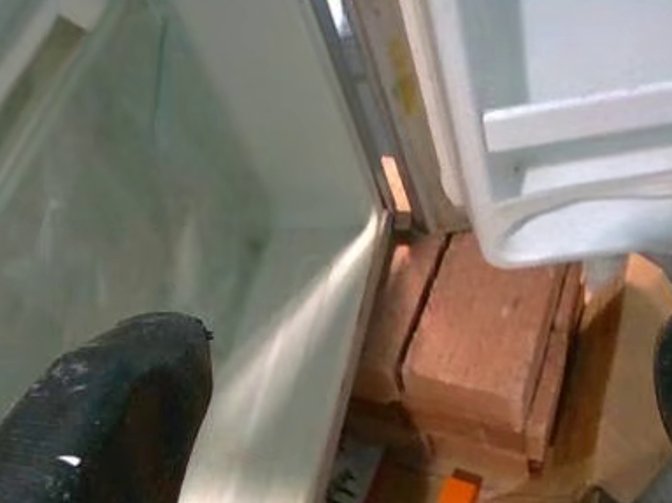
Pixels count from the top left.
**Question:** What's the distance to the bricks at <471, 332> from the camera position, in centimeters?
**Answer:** 52.7cm

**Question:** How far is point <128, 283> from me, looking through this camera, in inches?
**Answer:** 16.1in

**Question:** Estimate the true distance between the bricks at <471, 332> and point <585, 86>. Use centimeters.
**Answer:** 20.5cm

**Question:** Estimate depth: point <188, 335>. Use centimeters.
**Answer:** 9.4cm

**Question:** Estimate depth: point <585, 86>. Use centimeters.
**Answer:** 39.7cm

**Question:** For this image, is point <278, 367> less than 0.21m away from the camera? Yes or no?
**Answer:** No

